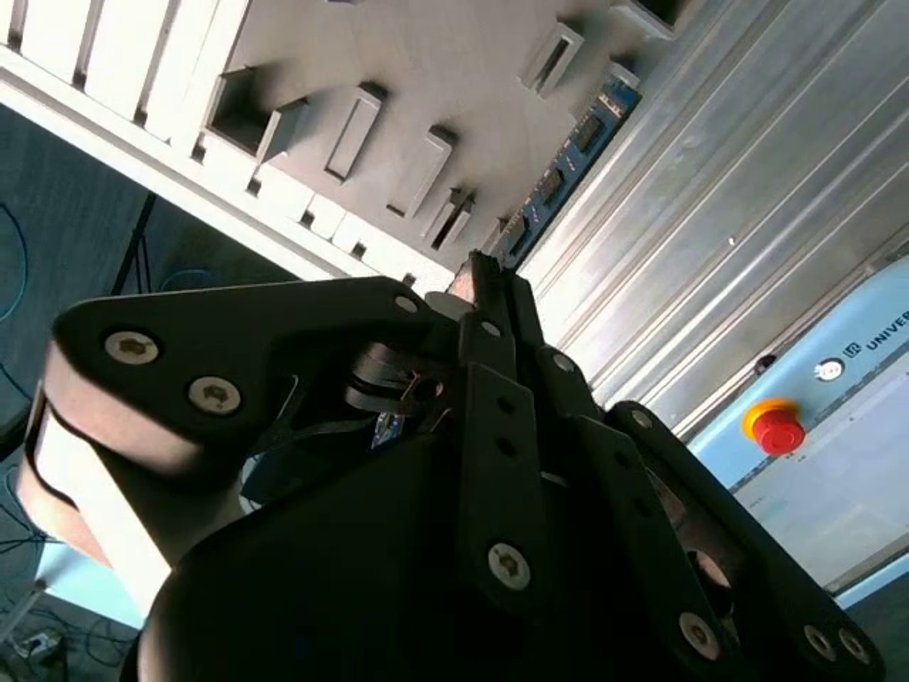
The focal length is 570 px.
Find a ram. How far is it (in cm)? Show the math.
Location: (575, 149)
Edge pixels: (502, 264), (627, 84)
Size in the image = √((627 - 502)² + (264 - 84)²) = 219 px
True size ≈ 6.0 cm
Depth = focal length × true size / size in the image = 570 × 6.0 / 219 = 15.6 cm
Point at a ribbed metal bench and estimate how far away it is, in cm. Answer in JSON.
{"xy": [739, 186], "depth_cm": 34.0}
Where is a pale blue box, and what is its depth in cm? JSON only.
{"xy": [852, 442], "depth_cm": 38.8}
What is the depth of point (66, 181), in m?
1.24
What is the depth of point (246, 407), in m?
0.08
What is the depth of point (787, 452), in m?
0.37
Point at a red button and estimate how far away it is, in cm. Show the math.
Location: (774, 428)
Edge pixels: (764, 400), (782, 457)
Size in the image = √((782 - 764)² + (457 - 400)²) = 60 px
True size ≈ 3.8 cm
Depth = focal length × true size / size in the image = 570 × 3.8 / 60 = 36.1 cm
